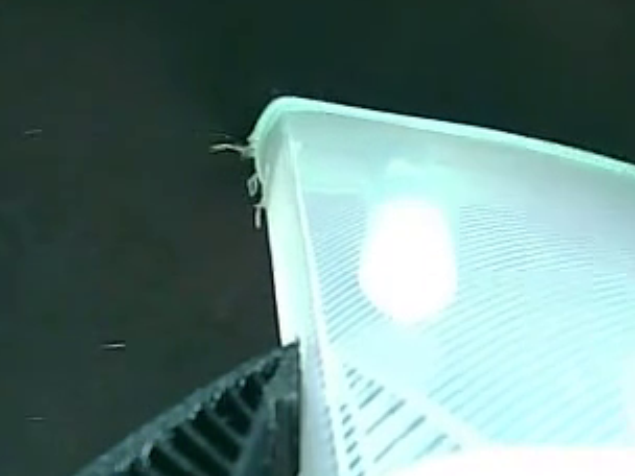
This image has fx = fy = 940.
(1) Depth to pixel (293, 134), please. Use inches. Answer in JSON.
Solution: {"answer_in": 10}
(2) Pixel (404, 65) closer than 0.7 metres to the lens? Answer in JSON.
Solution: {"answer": true}
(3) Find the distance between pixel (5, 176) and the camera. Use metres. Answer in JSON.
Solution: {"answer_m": 0.28}
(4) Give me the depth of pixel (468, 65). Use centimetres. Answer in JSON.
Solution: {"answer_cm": 29}
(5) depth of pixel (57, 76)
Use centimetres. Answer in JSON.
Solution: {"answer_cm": 29}
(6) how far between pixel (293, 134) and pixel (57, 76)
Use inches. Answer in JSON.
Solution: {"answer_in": 3}
